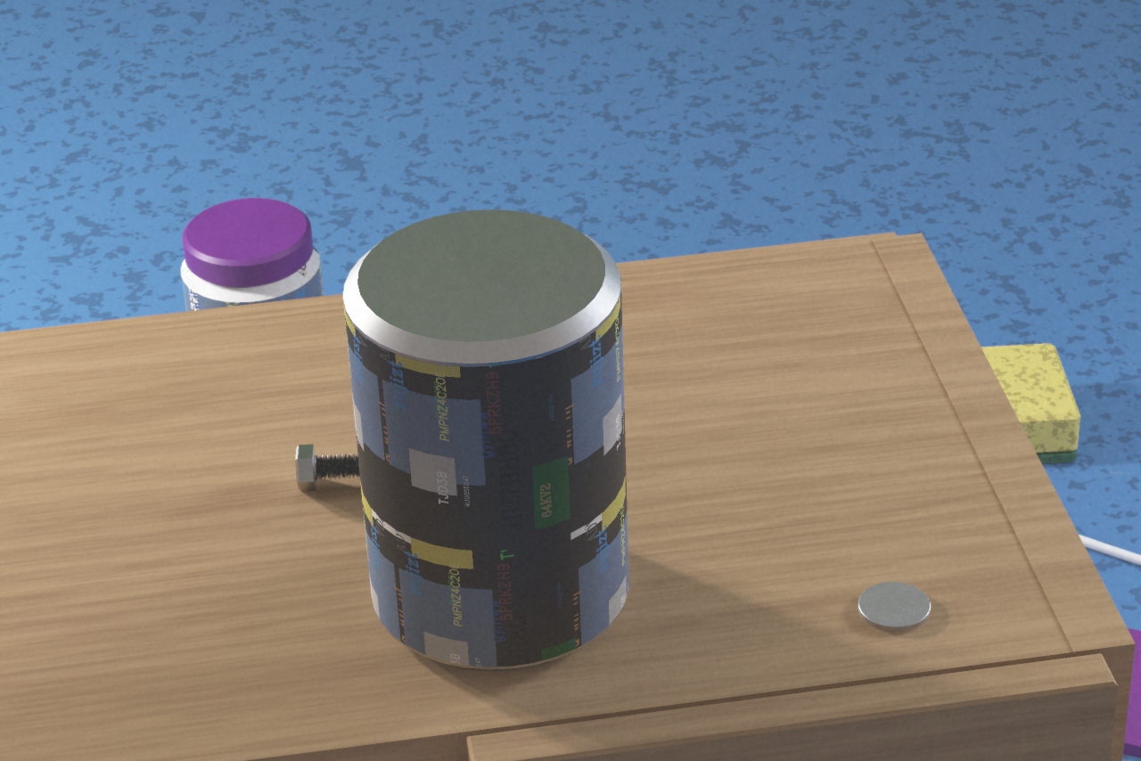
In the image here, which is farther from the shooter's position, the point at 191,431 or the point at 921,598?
the point at 191,431

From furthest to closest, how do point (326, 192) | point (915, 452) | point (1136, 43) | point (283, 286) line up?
point (1136, 43), point (326, 192), point (283, 286), point (915, 452)

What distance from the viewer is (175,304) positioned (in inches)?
55.71

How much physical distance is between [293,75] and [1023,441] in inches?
34.42

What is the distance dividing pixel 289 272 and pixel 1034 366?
0.36m

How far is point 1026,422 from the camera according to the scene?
49.51 inches

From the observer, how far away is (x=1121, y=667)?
754 millimetres

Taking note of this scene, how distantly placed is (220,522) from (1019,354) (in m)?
0.59

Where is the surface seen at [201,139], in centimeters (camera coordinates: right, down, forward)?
(-21.4, -14.0, 156.1)

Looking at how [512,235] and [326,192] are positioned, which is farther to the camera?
[326,192]

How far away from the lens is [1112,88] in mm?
1576

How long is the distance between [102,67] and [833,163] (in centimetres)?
45.6

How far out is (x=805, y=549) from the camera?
790mm

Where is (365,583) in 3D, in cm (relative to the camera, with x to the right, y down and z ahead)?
(-6.0, 5.9, 78.4)

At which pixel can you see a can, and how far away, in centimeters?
[490, 437], 69.9 centimeters

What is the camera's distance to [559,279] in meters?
0.71

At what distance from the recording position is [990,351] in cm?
130.3

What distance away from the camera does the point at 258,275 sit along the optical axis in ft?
4.06
